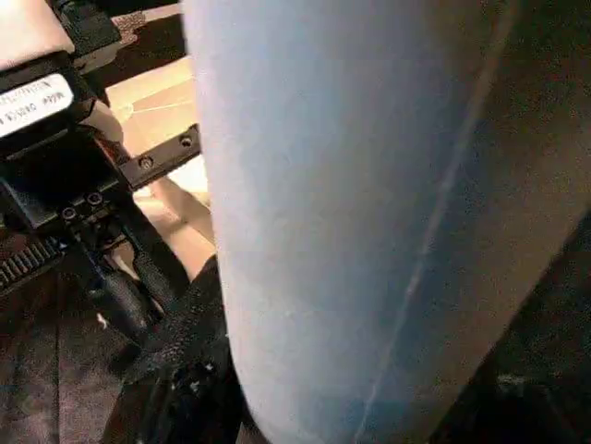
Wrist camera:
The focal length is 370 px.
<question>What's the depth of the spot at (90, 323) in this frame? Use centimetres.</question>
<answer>24.3 centimetres</answer>
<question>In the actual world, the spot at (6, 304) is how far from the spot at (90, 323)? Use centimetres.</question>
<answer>7.4 centimetres</answer>
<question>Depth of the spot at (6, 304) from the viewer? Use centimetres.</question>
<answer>25.9 centimetres</answer>
